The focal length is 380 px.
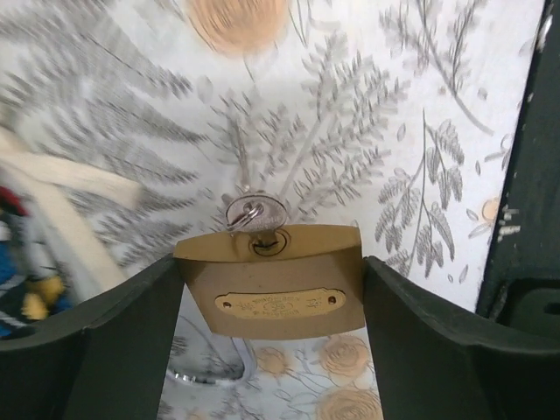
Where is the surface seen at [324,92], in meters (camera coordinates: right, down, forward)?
(0.018, -0.048, 0.154)

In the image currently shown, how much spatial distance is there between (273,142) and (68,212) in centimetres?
10.7

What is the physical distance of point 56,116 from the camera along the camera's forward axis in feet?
0.551

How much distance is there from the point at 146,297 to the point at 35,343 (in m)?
0.041

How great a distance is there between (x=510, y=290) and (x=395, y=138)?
3.64 inches

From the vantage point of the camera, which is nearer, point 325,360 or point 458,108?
point 458,108

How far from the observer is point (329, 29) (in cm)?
14.6

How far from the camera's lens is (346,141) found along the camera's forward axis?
6.30 inches

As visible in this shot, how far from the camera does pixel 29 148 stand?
0.573 feet

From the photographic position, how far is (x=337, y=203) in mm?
170

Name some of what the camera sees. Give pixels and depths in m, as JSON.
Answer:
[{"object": "brass padlock", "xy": [271, 280], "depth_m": 0.129}, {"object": "tablecloth", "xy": [360, 105], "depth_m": 0.155}]

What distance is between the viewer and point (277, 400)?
0.702 feet

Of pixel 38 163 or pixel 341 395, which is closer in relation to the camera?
pixel 38 163

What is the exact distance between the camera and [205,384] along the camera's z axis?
8.47 inches

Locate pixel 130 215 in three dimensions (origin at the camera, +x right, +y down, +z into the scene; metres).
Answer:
(-0.072, 0.003, 0.182)

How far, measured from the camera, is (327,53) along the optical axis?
149 mm

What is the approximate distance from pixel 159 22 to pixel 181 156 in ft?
0.179

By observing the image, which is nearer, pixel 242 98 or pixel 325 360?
pixel 242 98
